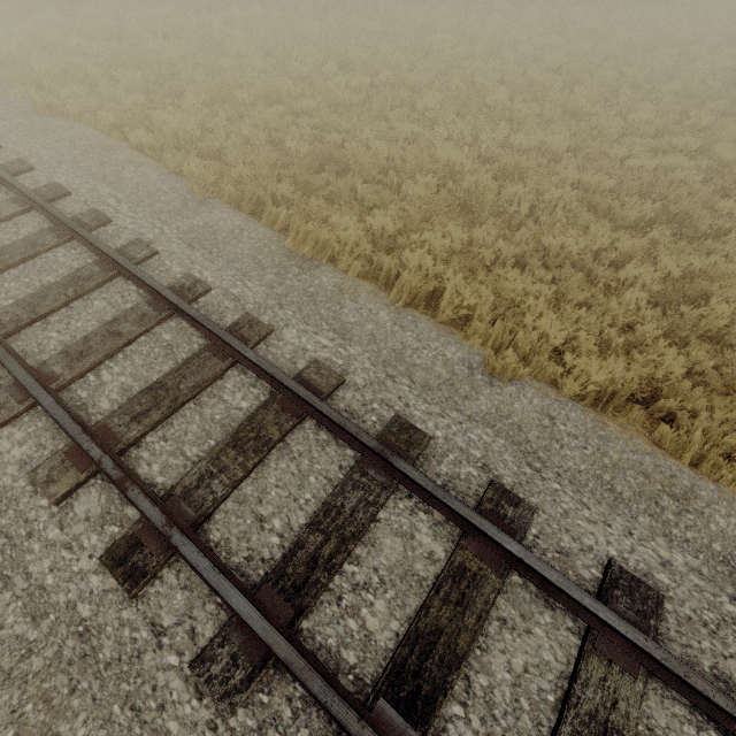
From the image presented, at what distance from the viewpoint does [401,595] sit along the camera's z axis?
285cm

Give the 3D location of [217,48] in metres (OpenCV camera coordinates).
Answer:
(-4.46, -9.48, 10.94)

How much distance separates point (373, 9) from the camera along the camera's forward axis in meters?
13.1

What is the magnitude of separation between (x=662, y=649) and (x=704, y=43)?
2111 centimetres

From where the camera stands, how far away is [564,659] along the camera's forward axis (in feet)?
8.77

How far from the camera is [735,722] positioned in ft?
8.05

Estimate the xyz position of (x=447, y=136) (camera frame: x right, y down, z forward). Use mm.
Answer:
(1878, -5446, 8648)

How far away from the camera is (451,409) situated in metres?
3.94

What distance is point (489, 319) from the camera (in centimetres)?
492

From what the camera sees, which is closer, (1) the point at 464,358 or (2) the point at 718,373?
(1) the point at 464,358

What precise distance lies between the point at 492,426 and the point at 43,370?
4673 millimetres

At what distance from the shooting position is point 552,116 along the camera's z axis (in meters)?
9.34

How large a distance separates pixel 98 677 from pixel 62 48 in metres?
14.3

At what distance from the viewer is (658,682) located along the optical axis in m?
2.62

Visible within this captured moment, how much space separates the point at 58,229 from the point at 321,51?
1104cm

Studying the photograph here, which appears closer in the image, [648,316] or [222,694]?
[222,694]

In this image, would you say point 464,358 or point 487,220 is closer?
point 464,358

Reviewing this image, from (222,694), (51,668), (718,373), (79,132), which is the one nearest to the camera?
(222,694)

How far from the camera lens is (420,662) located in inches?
101

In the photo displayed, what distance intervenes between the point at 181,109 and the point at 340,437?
911cm

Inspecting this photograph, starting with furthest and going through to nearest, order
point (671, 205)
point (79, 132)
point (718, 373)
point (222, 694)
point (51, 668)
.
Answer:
point (79, 132) > point (671, 205) > point (718, 373) > point (51, 668) > point (222, 694)

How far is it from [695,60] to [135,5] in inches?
762

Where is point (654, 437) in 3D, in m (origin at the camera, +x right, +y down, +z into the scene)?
(3.33, 0.81, 4.27)
